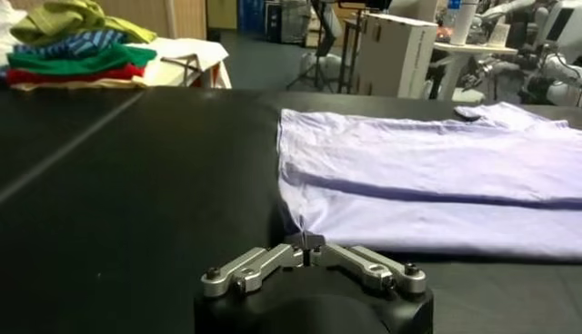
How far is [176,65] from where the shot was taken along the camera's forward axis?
74.8 cm

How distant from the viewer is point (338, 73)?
142.61 inches

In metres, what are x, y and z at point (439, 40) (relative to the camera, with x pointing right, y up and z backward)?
(0.690, 0.593, -1.378)

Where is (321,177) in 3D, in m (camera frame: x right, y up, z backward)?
(0.033, -0.010, -0.324)

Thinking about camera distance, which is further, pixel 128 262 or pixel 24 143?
pixel 24 143

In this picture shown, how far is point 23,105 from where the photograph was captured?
0.47m

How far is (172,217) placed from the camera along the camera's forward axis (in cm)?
27.0

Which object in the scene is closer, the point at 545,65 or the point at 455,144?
the point at 455,144

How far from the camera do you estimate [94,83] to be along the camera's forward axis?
55.8 centimetres

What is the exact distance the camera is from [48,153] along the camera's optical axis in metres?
0.35

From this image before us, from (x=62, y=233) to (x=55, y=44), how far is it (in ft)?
1.65

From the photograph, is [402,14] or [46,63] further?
[402,14]

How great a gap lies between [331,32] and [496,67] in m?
1.95

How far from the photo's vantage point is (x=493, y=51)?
126.0 centimetres

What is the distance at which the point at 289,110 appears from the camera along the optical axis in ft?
1.61

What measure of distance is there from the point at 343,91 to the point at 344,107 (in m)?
2.98

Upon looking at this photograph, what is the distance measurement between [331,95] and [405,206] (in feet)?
1.12

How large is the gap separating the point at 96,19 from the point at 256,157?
496mm

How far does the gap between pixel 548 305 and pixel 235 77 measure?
147.06 inches

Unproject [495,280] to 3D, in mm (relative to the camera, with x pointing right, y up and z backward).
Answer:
(157, -87, -228)

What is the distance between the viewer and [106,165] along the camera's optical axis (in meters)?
0.34

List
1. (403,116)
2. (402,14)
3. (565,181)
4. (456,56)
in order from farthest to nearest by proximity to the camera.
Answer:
(402,14)
(456,56)
(403,116)
(565,181)

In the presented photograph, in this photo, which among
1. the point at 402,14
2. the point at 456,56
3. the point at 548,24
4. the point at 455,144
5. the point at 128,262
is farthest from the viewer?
the point at 402,14
